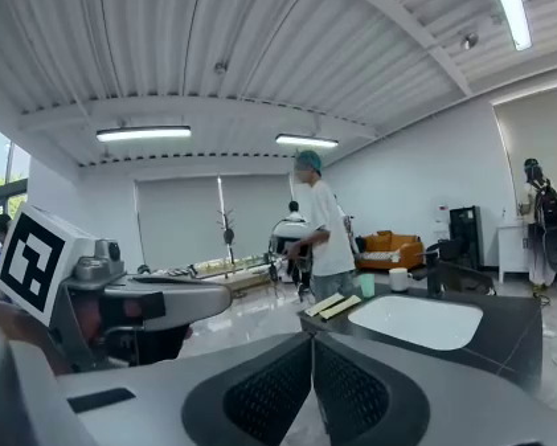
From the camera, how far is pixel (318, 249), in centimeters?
Estimated at 137.6cm.
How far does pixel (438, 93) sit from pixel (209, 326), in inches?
The distance is about 188.2in.
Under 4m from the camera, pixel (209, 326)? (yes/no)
yes
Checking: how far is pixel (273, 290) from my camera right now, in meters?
3.686m, roughly.
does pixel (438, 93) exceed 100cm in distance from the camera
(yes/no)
yes
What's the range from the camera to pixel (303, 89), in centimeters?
That's 233.9cm.
